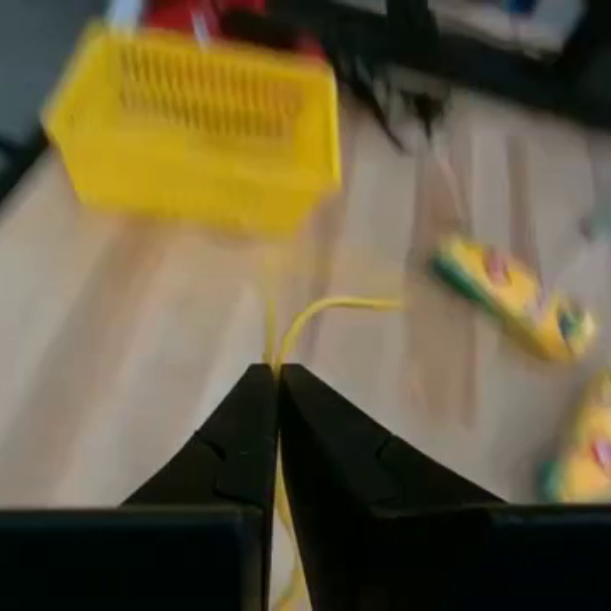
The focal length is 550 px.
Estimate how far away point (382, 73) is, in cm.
45.8
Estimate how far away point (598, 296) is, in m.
0.346
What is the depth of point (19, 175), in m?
0.332
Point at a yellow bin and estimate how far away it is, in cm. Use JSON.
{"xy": [194, 128], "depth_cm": 37.8}
